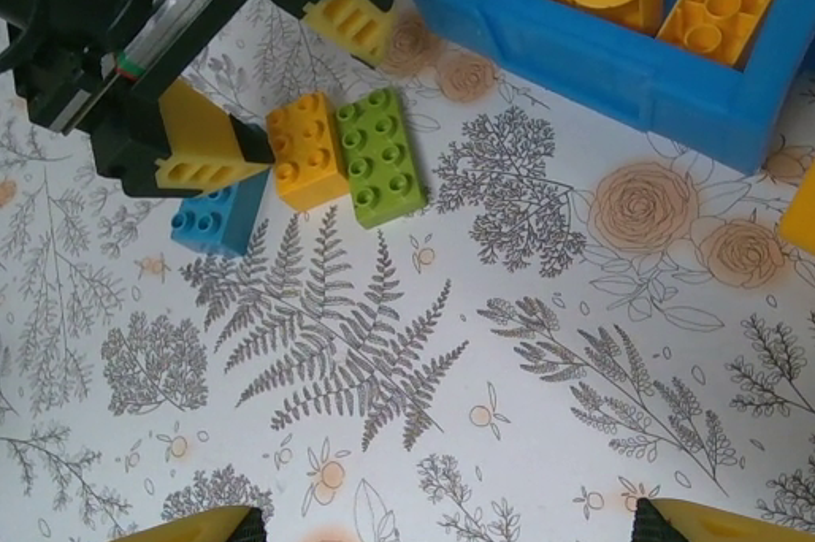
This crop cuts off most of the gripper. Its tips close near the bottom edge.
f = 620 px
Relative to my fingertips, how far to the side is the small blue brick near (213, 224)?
left: 10.6cm
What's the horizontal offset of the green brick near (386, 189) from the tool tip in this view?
left: 2.5cm
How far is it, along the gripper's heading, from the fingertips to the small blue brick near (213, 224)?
20.5cm
